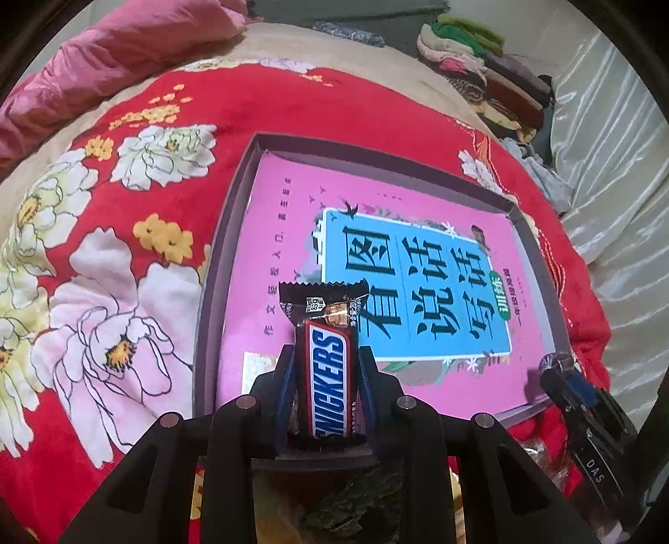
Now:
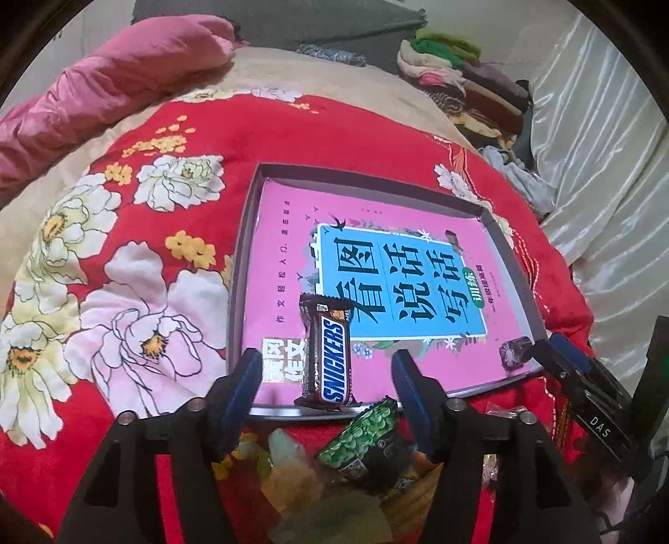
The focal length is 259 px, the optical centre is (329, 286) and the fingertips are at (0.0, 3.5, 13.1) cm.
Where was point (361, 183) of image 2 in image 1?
[378, 162]
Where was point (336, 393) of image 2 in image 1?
[333, 434]
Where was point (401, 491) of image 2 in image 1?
[397, 542]
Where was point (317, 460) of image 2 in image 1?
[302, 523]
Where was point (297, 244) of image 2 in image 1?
[297, 232]
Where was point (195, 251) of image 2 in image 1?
[168, 240]
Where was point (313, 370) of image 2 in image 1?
[304, 405]
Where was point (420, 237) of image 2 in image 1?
[444, 231]
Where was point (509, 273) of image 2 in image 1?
[536, 280]
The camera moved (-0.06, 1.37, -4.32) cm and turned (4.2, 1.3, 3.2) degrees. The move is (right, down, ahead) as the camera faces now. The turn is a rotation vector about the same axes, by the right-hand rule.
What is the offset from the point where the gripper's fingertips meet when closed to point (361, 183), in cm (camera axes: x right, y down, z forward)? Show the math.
Match in image 1: (378, 162)
Lens distortion: small
Corrected for the turn = (378, 162) rotated by (-4.2, -1.3, -3.2) degrees = (364, 183)
Parallax in x = 364 - 361 = 3 px, too small to triangulate
Depth: about 26.8 cm
Right of the camera: about 3.5 cm
Down from the camera: about -11.4 cm
Offset = (right, down, depth) - fingertips = (3.5, -11.4, 26.8) - (0.0, 3.5, 13.1) = (3.5, -14.9, 13.7) cm
Would the fingertips close on that exact spot? no
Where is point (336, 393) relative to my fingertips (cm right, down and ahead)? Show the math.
Match in image 1: (333, 434)
Lens distortion: too large to triangulate
Depth: about 14.6 cm
Right of the camera: about 0.4 cm
Down from the camera: about 6.4 cm
Offset = (right, down, depth) - fingertips = (0.4, 6.4, 14.6) - (0.0, 3.5, 13.1) = (0.4, 2.9, 1.5) cm
Would the fingertips close on that exact spot? no
